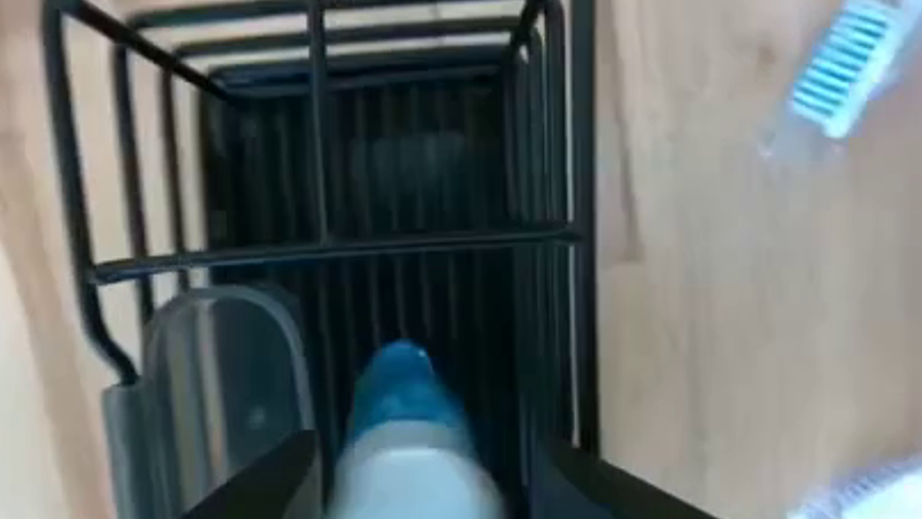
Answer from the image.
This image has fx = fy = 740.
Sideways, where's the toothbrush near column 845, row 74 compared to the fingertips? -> It's 10.7 centimeters to the right.
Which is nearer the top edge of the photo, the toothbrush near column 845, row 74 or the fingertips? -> The toothbrush near column 845, row 74 is closer to the top edge than the fingertips.
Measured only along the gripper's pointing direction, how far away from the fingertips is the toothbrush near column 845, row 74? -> The toothbrush near column 845, row 74 is 9.4 centimeters ahead.
